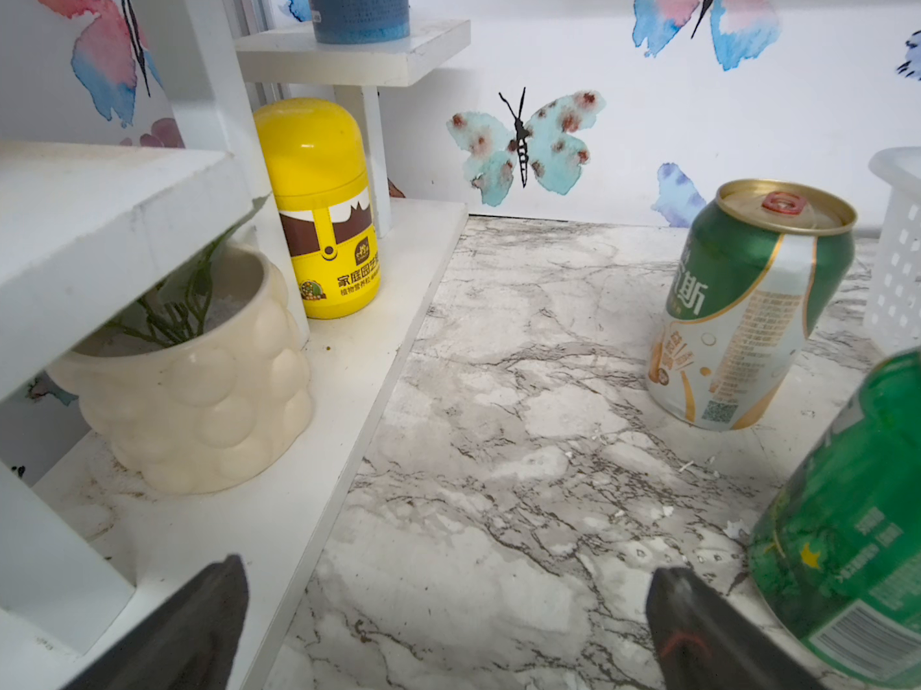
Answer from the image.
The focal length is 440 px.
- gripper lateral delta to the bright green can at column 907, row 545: 13.2 centimetres right
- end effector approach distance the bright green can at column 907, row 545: 2.3 centimetres
